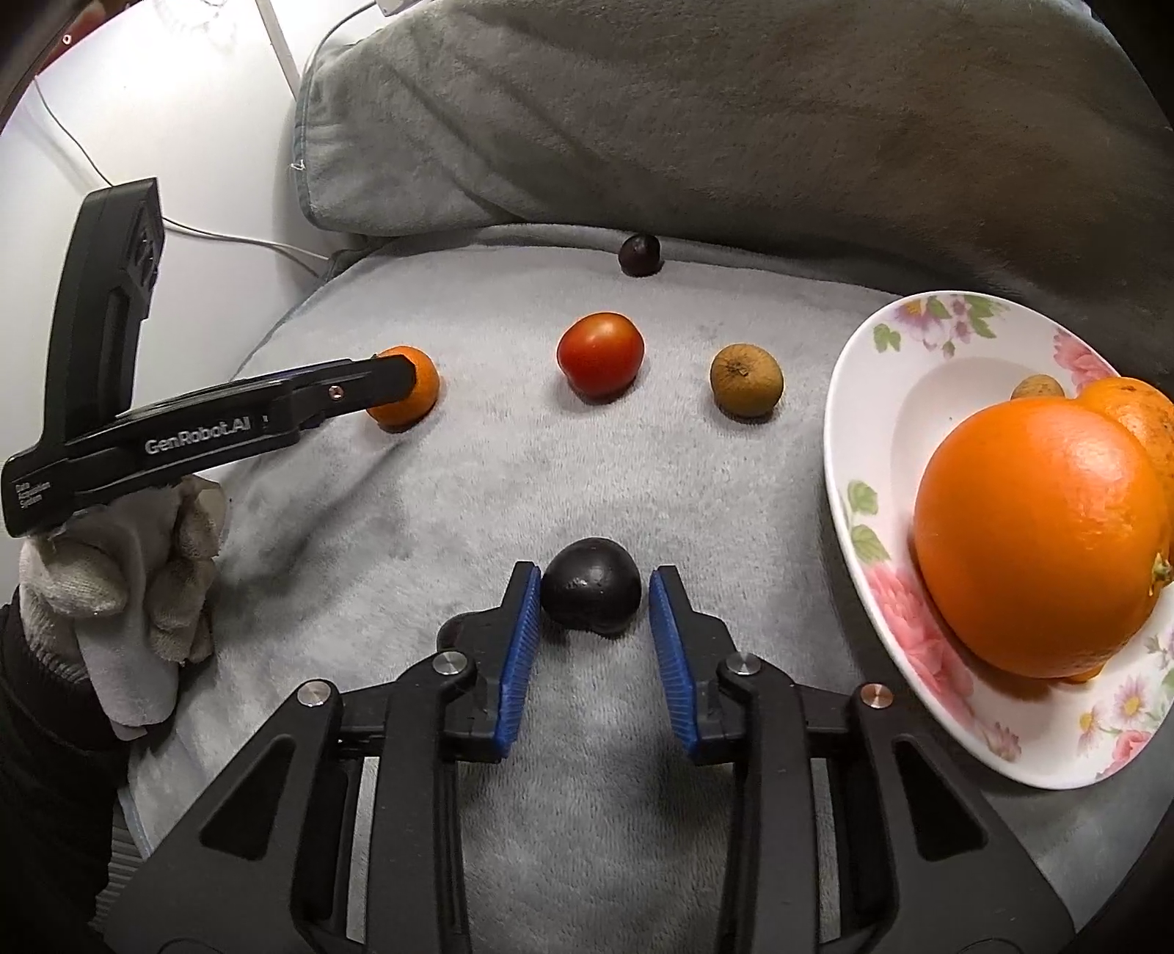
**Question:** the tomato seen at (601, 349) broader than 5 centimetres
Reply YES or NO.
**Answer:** NO.

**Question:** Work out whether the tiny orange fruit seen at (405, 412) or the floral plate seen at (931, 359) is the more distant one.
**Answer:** The tiny orange fruit.

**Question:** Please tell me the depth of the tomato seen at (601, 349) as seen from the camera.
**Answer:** 16.2 centimetres.

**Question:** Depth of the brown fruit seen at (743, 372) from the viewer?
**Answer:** 14.3 centimetres.

